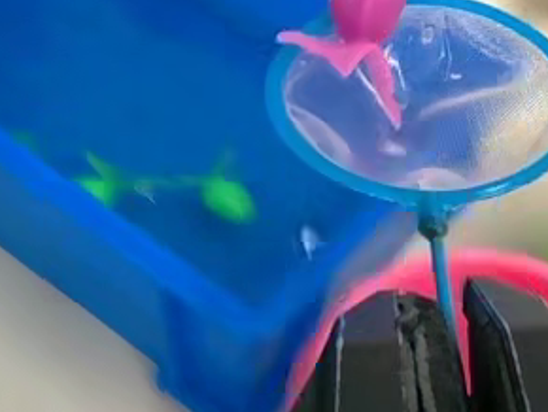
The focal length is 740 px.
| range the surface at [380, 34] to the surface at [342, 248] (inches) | 3 |
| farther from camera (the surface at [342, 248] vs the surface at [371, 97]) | surface at [342, 248] |
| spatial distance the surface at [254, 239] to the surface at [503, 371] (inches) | 10 |
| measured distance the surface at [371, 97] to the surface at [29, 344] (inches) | 8 |
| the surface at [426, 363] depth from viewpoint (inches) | 3 |
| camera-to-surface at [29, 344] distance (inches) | 13 |
